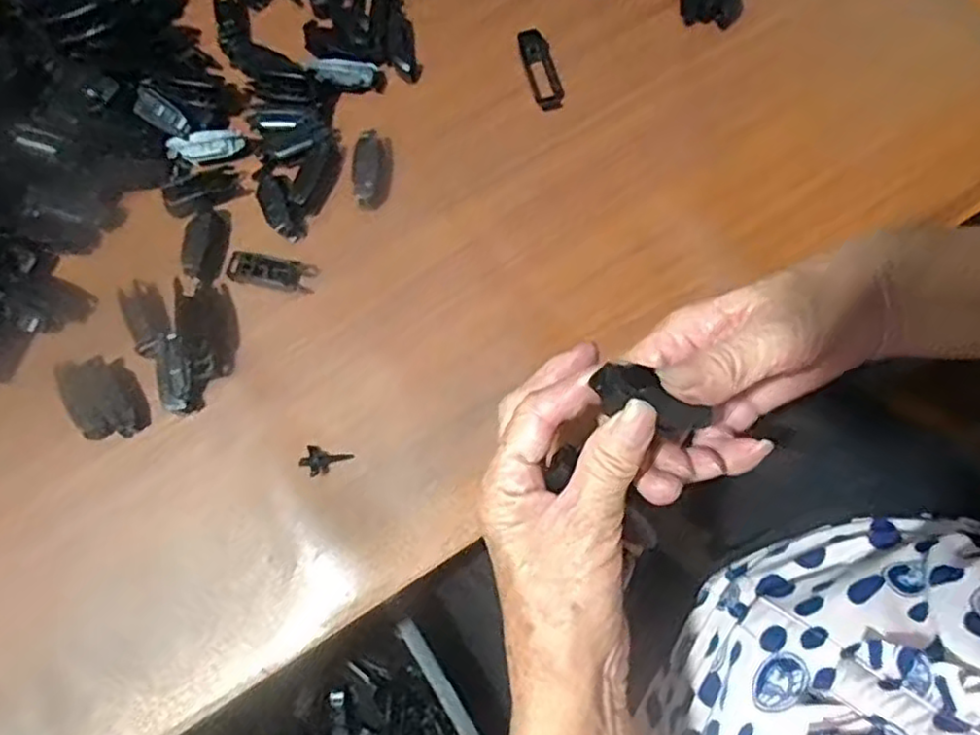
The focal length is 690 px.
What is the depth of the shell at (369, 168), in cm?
43.8
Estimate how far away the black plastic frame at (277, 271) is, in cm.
42.4
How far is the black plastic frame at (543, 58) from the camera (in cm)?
46.1
